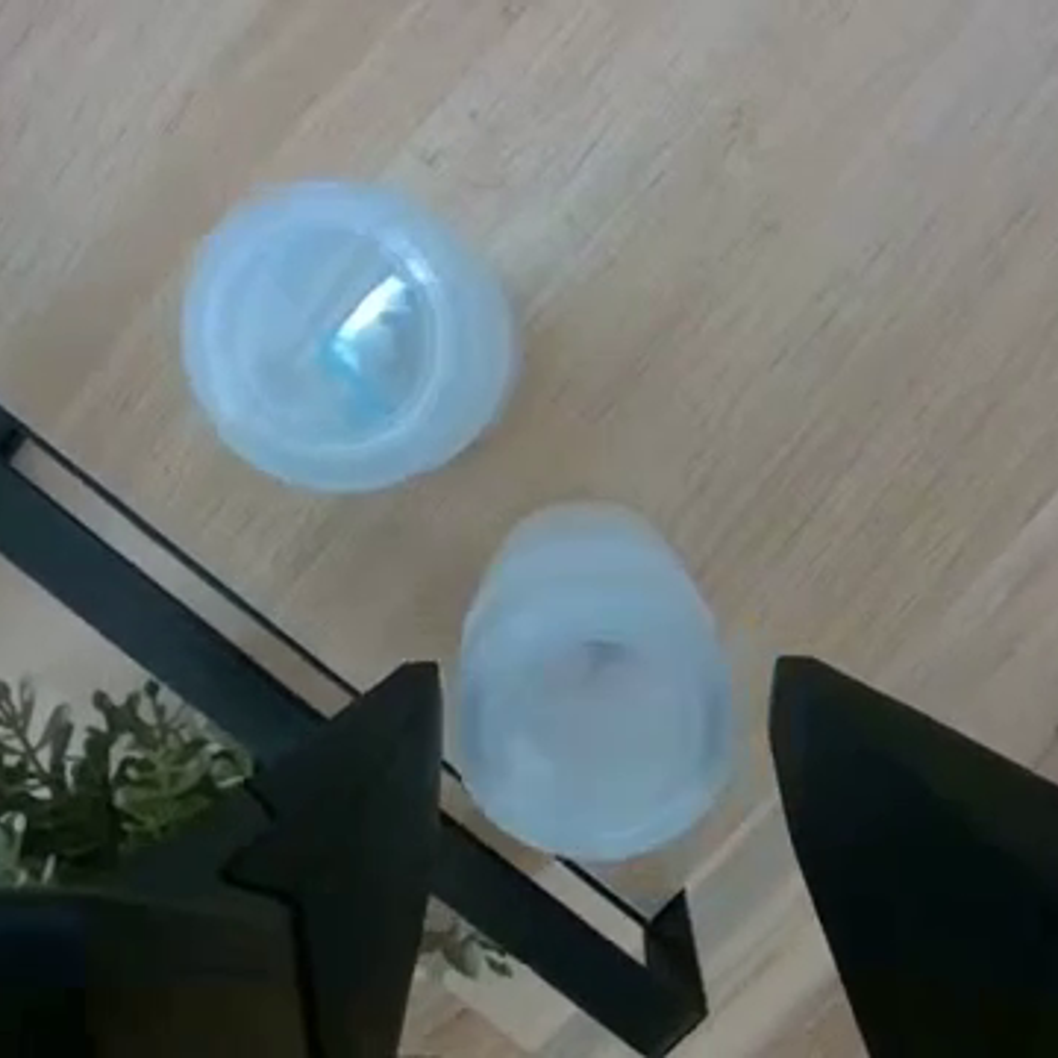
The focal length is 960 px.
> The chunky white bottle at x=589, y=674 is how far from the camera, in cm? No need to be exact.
10
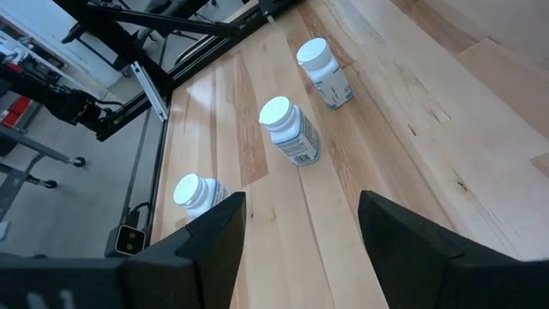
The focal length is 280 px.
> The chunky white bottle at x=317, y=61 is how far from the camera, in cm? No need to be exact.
33
